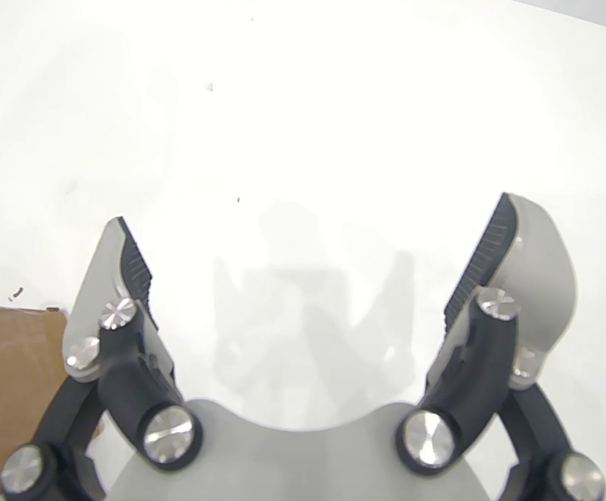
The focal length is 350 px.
the spot at (239, 499) ↔ the spot at (80, 20) distance (cm) ... 42.0
lens-to-spot at (434, 42) distance (cm) ... 26.9
lens-to-spot at (80, 20) distance (cm) ... 30.3
the spot at (175, 95) camera range (cm) ... 27.3
